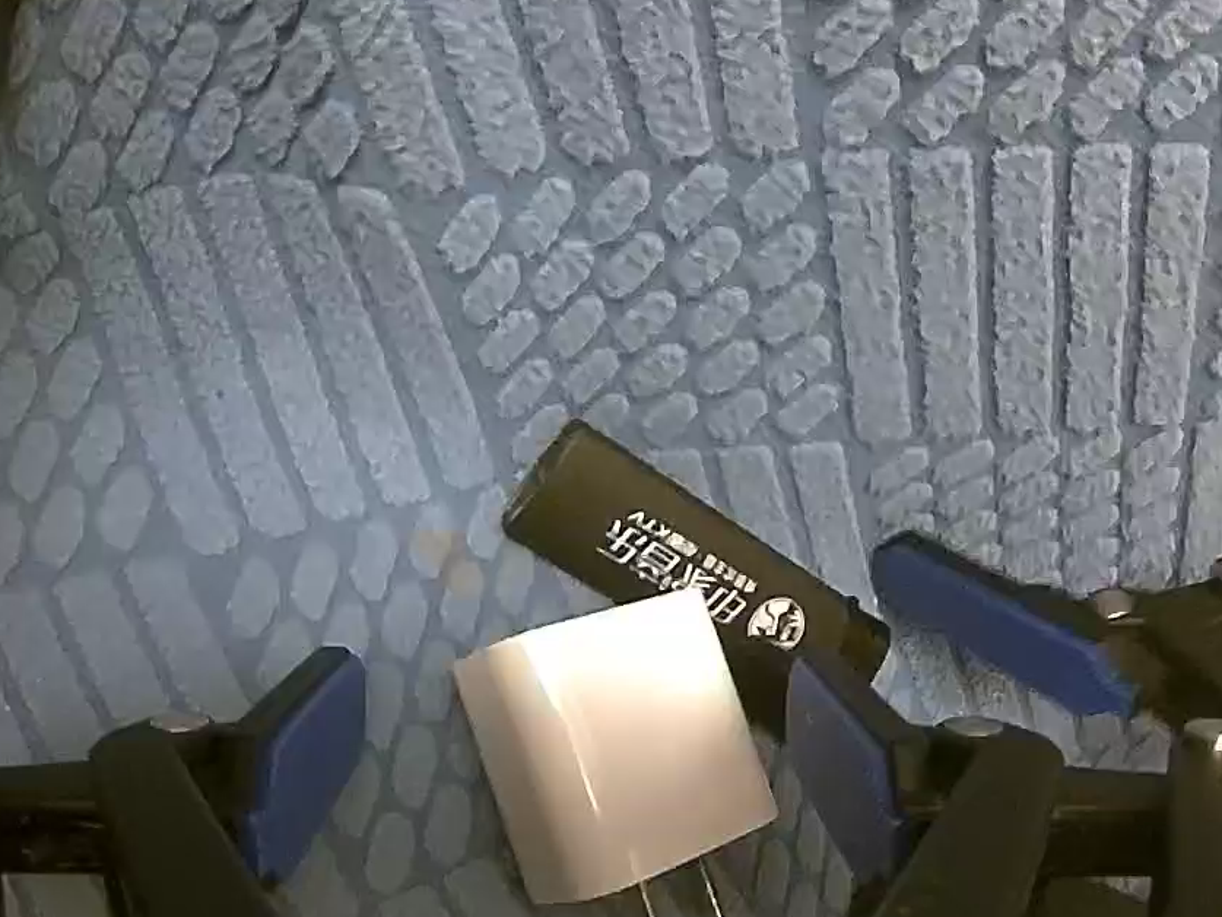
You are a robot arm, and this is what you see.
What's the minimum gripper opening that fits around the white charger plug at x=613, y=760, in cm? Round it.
Close to 4 centimetres.

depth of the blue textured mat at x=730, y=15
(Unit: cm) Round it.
I'd say 14 centimetres.

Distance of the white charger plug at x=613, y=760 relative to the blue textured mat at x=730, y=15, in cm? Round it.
It's about 11 centimetres.

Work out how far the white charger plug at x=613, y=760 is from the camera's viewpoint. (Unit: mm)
163 millimetres or so.

